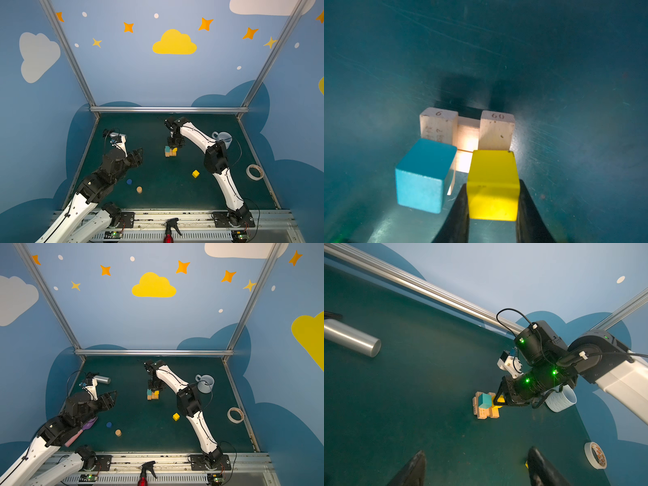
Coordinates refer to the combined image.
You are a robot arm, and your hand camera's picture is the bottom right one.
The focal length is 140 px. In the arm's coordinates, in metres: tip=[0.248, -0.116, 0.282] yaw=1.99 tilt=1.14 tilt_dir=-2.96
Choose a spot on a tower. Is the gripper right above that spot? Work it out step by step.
Tower: at (483, 412)
Spot straight below the gripper: (413, 472)
Offset right in the picture: about 0.156 m
Offset up in the picture: about 0.137 m
Picture right, in the arm's axes = (cos(yaw), sin(yaw)) = (cos(1.99), sin(1.99)) = (-0.407, 0.913)
Picture up, in the arm's axes = (-sin(yaw), cos(yaw)) = (-0.913, -0.407)
Move = offset right * picture right + offset up * picture up = 0.156 * (-0.407, 0.913) + 0.137 * (-0.913, -0.407) = (-0.189, 0.087) m
Goal = tip + move = (0.248, -0.116) + (-0.189, 0.087) = (0.059, -0.029) m
Length of the move = sqrt((-0.189)^2 + 0.087^2) = 0.208 m
Lined up (within 0.02 m)? 0.208 >= 0.02, so no
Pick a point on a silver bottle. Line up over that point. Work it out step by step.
Silver bottle: at (349, 338)
Spot straight below the gripper: (413, 472)
Offset right in the picture: about -0.198 m
Offset up in the picture: about 0.229 m
Picture right, in the arm's axes = (cos(yaw), sin(yaw)) = (cos(1.99), sin(1.99)) = (-0.407, 0.913)
Picture up, in the arm's axes = (-sin(yaw), cos(yaw)) = (-0.913, -0.407)
Move = offset right * picture right + offset up * picture up = -0.198 * (-0.407, 0.913) + 0.229 * (-0.913, -0.407) = (-0.128, -0.274) m
Goal = tip + move = (0.248, -0.116) + (-0.128, -0.274) = (0.120, -0.390) m
Length of the move = sqrt((-0.128)^2 + (-0.274)^2) = 0.302 m
Lined up already (within 0.02 m)? 0.302 >= 0.02, so no
